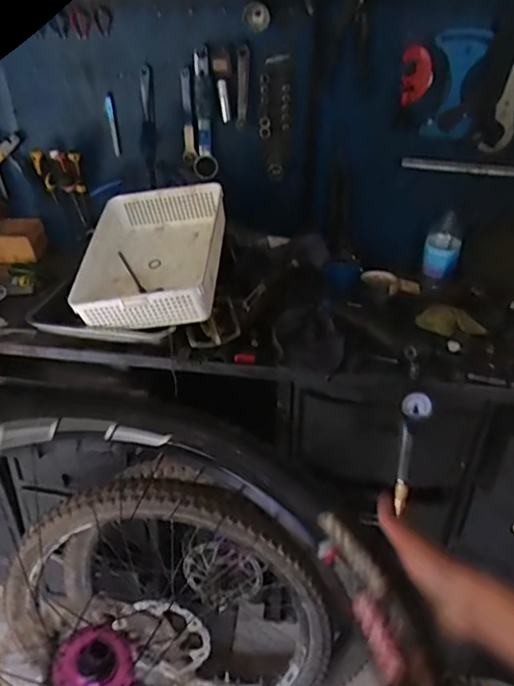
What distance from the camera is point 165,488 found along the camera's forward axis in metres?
1.014

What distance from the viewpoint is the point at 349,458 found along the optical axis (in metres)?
1.078

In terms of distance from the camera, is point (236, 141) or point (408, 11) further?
point (236, 141)

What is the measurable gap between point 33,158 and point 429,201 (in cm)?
87.1

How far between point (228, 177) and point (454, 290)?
54.6cm

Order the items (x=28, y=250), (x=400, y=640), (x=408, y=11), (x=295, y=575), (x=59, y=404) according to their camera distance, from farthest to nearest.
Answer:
(x=28, y=250) → (x=59, y=404) → (x=295, y=575) → (x=408, y=11) → (x=400, y=640)

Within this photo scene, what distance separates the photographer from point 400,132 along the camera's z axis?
113.9cm

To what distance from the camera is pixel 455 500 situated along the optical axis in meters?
1.127

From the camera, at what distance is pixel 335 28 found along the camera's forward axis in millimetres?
994

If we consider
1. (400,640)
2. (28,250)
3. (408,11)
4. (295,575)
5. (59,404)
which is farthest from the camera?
(28,250)

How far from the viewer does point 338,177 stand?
114.3 centimetres

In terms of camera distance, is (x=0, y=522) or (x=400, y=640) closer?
(x=400, y=640)

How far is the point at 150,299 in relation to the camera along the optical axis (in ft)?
2.994

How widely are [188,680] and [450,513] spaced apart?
720 millimetres

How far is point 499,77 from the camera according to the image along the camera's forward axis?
1.053 m

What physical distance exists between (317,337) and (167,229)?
0.402 m

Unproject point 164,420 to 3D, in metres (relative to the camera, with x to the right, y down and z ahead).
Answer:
(-0.127, 0.105, 0.753)

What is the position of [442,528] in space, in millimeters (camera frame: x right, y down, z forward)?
(378, 377, 1161)

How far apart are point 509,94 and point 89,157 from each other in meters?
0.906

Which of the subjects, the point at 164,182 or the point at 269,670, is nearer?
the point at 164,182

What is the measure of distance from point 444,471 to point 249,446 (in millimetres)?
536

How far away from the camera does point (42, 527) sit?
1060mm

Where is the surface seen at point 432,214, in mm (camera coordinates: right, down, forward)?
(372, -273, 1180)
